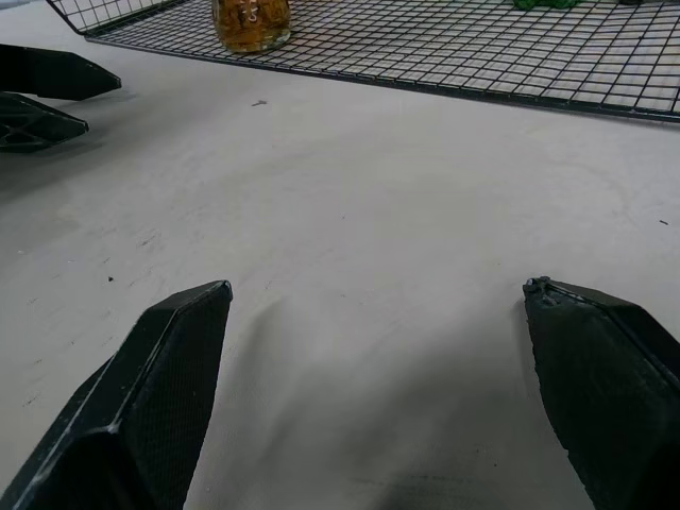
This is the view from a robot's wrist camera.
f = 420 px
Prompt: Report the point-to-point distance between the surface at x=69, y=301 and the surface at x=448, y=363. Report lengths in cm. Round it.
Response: 13 centimetres

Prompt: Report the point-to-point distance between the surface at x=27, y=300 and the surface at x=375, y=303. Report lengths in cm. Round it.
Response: 12 centimetres

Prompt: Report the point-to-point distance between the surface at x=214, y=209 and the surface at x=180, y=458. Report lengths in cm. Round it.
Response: 11 centimetres

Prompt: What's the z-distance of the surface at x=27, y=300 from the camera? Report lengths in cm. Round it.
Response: 15 centimetres

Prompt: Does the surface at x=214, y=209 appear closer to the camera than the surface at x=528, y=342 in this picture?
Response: nope

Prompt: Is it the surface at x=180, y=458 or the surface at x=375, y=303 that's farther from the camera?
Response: the surface at x=375, y=303

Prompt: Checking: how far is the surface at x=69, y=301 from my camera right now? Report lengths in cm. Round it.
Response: 14 centimetres

